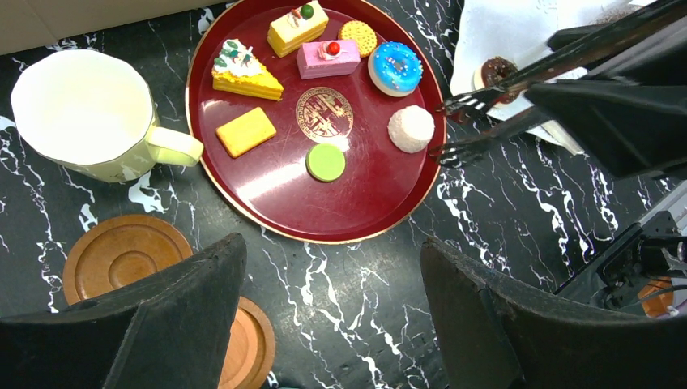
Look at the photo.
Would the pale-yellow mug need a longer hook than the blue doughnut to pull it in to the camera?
no
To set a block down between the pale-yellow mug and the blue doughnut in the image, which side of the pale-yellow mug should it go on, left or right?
right
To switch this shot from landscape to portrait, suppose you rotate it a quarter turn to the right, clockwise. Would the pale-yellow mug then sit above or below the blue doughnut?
above
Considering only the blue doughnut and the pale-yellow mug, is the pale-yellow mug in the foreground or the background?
the foreground
